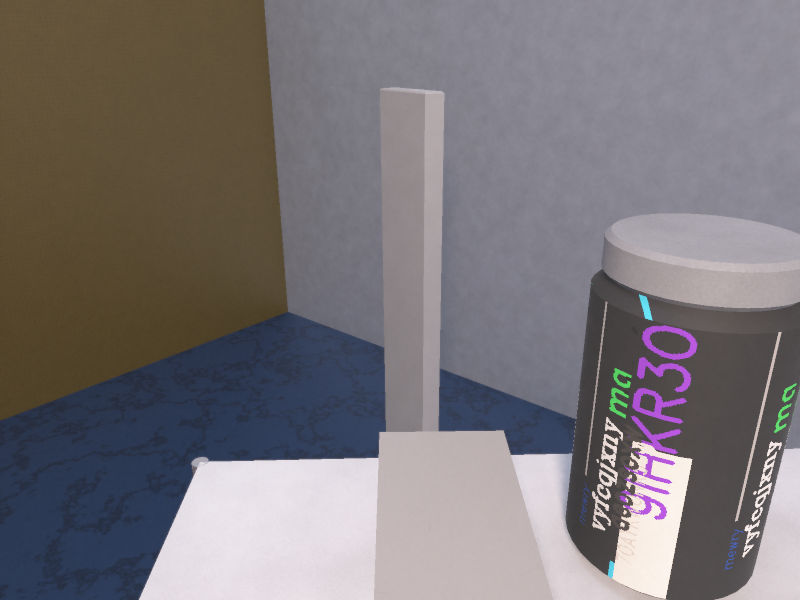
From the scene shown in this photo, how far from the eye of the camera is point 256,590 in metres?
0.237

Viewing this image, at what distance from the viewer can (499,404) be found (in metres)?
3.077

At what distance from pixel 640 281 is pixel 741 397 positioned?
0.046m

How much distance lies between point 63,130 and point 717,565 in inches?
128.08

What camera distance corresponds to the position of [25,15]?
267.0 centimetres

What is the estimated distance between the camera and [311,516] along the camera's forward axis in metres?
0.274

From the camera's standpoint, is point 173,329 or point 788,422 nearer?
point 788,422

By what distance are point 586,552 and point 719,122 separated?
234.0cm

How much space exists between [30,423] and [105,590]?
4.125 ft

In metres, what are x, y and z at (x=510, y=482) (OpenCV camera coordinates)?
(0.038, 0.062, 0.216)

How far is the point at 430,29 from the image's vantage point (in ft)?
9.416

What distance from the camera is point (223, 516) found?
275 mm

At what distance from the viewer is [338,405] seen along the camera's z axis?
121.23 inches

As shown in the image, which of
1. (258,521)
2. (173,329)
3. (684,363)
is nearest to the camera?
(684,363)

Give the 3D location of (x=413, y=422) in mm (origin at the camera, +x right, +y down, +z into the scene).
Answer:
(36, 323, 1671)

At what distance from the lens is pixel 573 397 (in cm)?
292.5

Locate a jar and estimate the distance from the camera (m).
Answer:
(684,401), 0.197 m

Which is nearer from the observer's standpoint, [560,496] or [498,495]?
[498,495]
